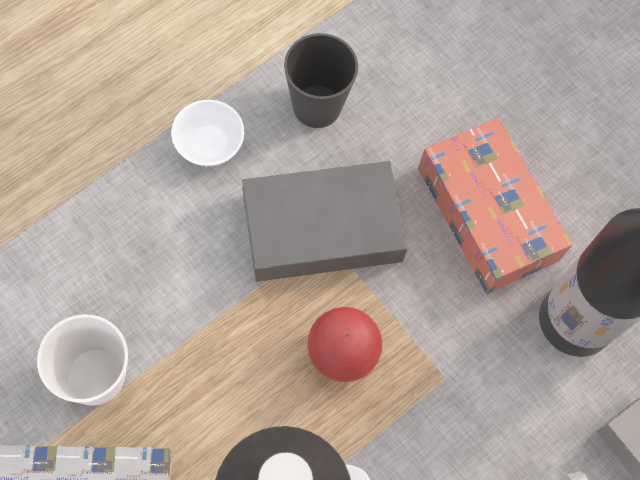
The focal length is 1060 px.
Input: Kindly provide the distance between the box seen at (323, 221) and the cup seen at (319, 76). Measure in meters.
Output: 0.2 m.
Input: Depth to the spot at pixel (13, 451), please. Measure in meters.
Output: 1.1 m.
Input: depth from camera for the spot at pixel (507, 277)
Measure in meters.
Output: 1.2 m.
Input: What's the 3D distance the bowl seen at (207, 132) to the spot at pixel (13, 451) (meters)?
Output: 0.4 m.
